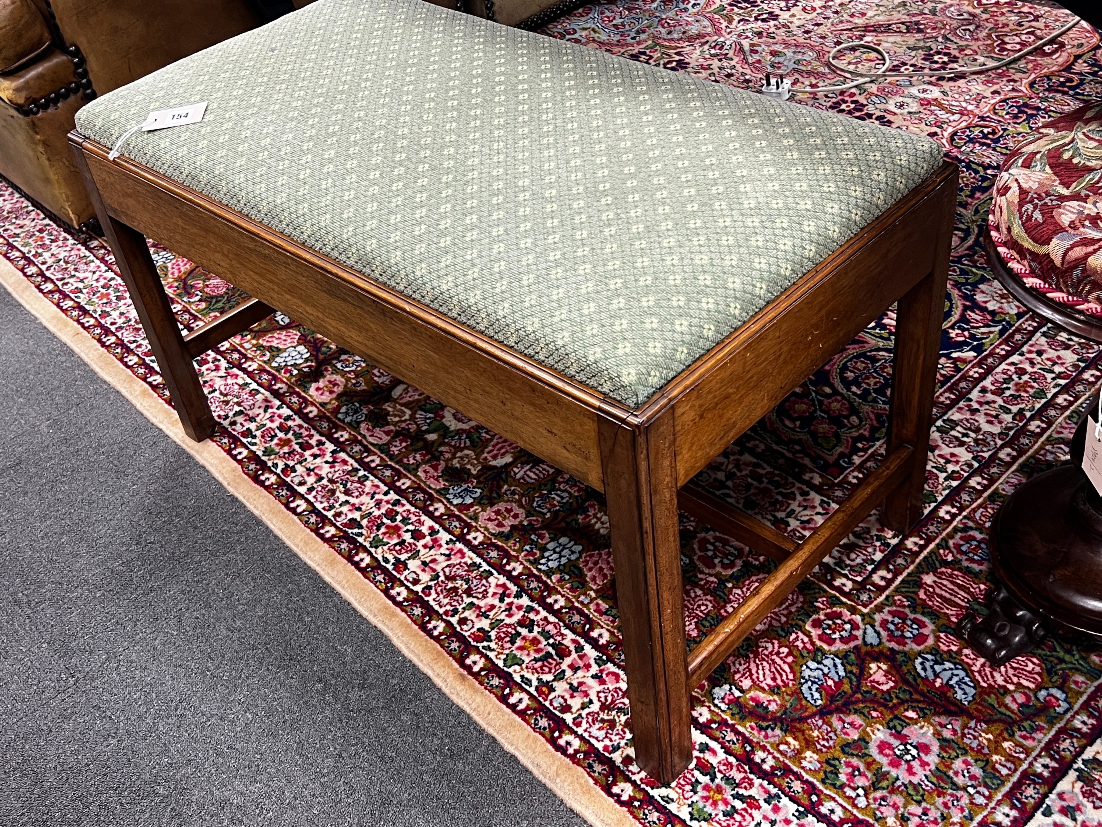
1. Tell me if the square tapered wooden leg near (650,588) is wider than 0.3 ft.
No.
